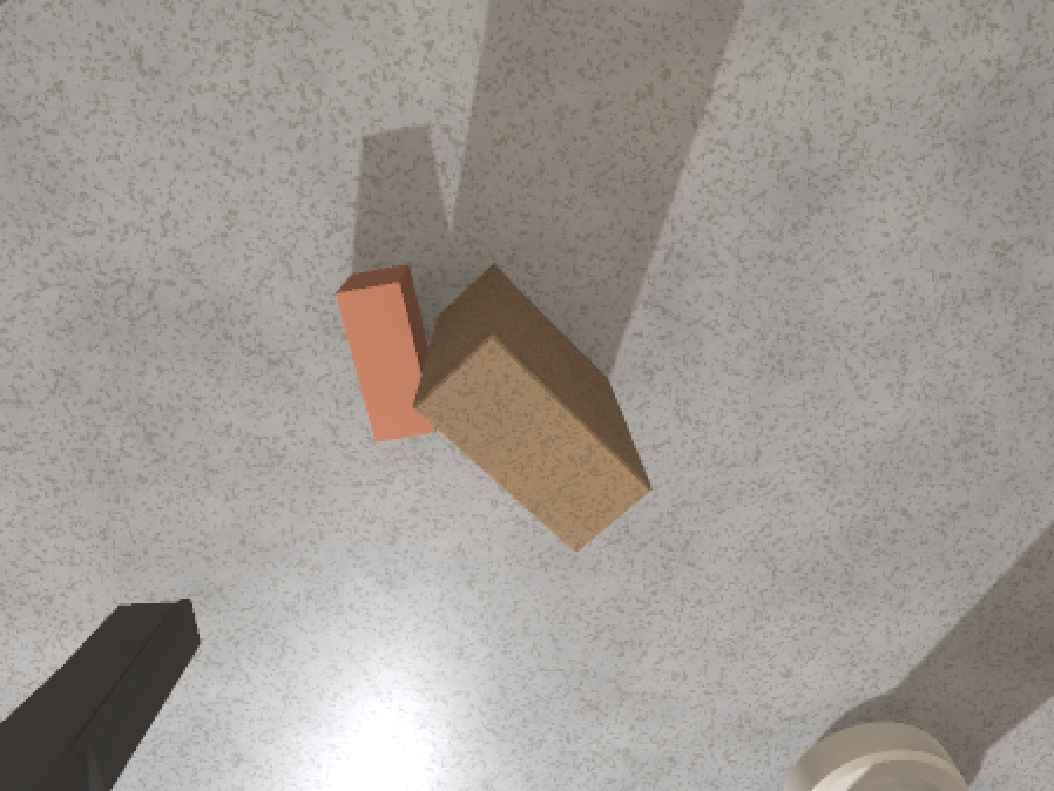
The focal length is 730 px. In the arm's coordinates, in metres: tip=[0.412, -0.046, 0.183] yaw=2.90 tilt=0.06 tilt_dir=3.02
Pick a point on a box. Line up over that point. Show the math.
Box: at (531, 411)
Going straight down, the gripper lands at: (541, 253)
Offset right in the picture: about -0.010 m
Offset up in the picture: about -0.027 m
Picture right, in the arm's axes = (cos(yaw), sin(yaw)) = (cos(2.90), sin(2.90)) = (-0.971, 0.239)
Picture up, in the arm's axes = (-sin(yaw), cos(yaw)) = (-0.239, -0.971)
Move = offset right * picture right + offset up * picture up = -0.010 * (-0.971, 0.239) + (-0.027) * (-0.239, -0.971) = (0.016, 0.024) m
Target = tip + move = (0.412, -0.046) + (0.016, 0.024) = (0.428, -0.022) m
Length of the move = sqrt(0.016^2 + 0.024^2) = 0.029 m
Lined up before moving (within 0.02 m)? 0.029 >= 0.02, so no
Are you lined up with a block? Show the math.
Block: at (386, 348)
Going straight down, the gripper lands at: (541, 253)
Offset right in the picture: about -0.060 m
Offset up in the picture: about -0.026 m
Picture right, in the arm's axes = (cos(yaw), sin(yaw)) = (cos(2.90), sin(2.90)) = (-0.971, 0.239)
Picture up, in the arm's axes = (-sin(yaw), cos(yaw)) = (-0.239, -0.971)
Move = offset right * picture right + offset up * picture up = -0.060 * (-0.971, 0.239) + (-0.026) * (-0.239, -0.971) = (0.064, 0.011) m
Target = tip + move = (0.412, -0.046) + (0.064, 0.011) = (0.476, -0.035) m
Length of the move = sqrt(0.064^2 + 0.011^2) = 0.065 m
Lined up (within 0.02 m)? 0.065 >= 0.02, so no
